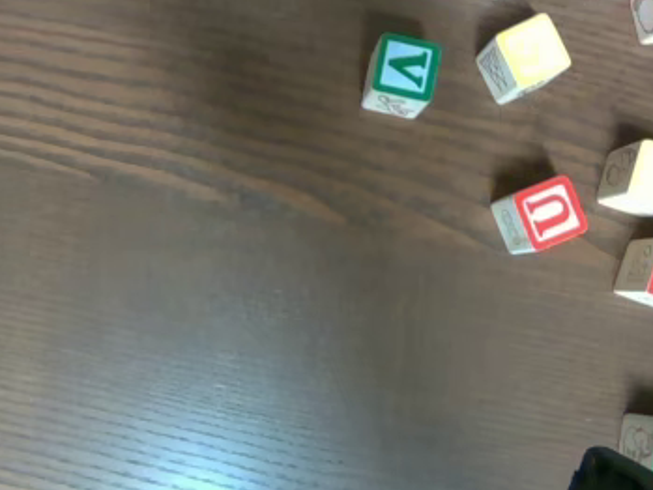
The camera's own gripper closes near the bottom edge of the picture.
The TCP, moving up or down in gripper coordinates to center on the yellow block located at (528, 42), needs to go 4.1 centimeters up.
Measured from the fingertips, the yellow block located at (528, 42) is 28.1 centimeters away.
